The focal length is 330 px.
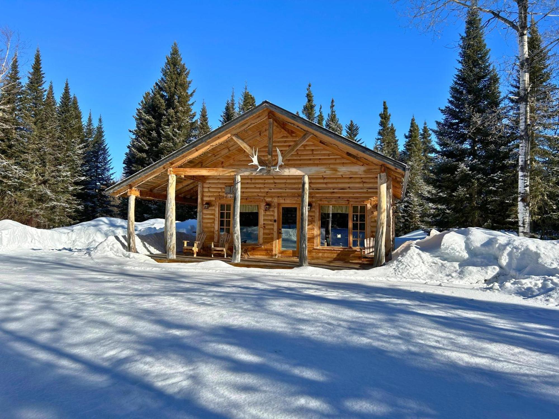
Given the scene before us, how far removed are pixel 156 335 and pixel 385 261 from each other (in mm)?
6680

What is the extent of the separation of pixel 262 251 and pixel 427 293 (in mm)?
7560

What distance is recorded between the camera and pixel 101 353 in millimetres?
3031

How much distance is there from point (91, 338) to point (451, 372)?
344cm

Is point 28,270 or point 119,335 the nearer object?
point 119,335

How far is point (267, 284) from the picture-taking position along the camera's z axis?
637 centimetres

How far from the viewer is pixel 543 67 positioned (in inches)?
534

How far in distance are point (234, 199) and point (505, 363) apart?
780 cm

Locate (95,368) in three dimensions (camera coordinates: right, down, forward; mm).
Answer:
(-1540, 1331, 2756)

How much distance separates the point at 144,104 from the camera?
28.5 m

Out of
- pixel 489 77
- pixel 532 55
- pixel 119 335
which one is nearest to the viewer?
pixel 119 335

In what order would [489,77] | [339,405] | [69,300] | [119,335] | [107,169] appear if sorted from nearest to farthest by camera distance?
[339,405]
[119,335]
[69,300]
[489,77]
[107,169]

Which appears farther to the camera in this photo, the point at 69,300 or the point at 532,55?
the point at 532,55

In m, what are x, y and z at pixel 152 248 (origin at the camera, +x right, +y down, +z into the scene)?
(-4.95, 1.52, 12.85)

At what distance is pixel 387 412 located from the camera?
2184 millimetres

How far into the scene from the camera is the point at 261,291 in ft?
18.3

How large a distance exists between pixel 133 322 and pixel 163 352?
1.02 meters

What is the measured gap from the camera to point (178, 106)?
89.6 ft

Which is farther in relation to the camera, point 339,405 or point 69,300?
point 69,300

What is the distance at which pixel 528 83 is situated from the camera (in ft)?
31.7

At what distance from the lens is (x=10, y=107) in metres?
21.4

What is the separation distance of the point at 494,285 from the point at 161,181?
33.7 ft

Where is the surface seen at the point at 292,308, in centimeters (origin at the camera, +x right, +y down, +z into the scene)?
(18, 136, 451)
